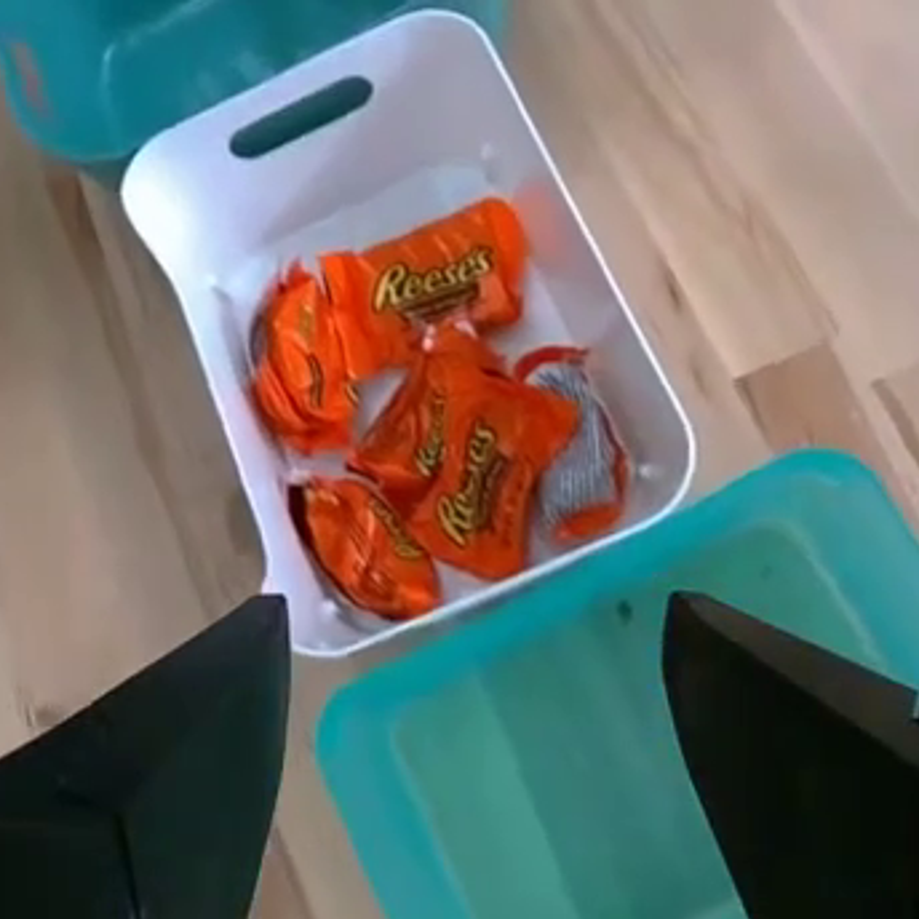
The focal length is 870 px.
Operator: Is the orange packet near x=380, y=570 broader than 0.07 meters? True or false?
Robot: false
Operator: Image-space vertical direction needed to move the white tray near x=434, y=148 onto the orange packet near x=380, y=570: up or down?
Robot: down
